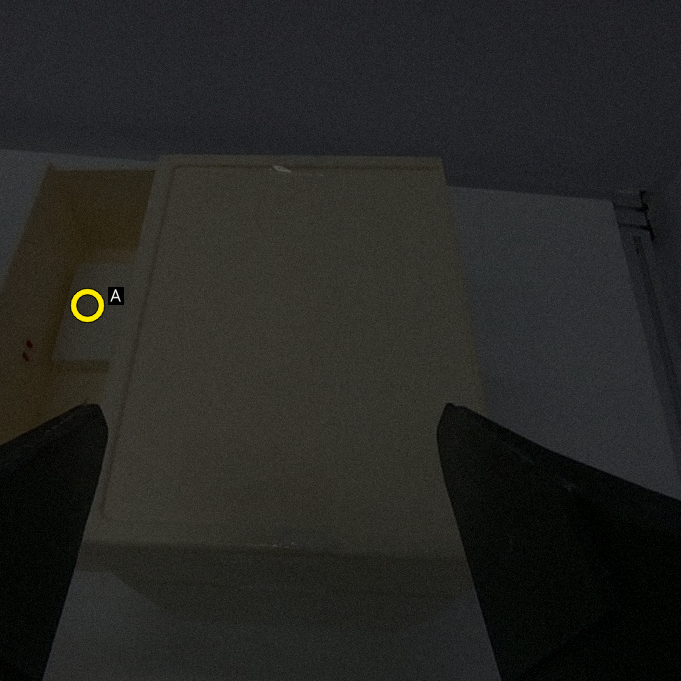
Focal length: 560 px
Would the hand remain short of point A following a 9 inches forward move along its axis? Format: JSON {"result": false}
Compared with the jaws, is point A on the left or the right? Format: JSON {"result": "left"}
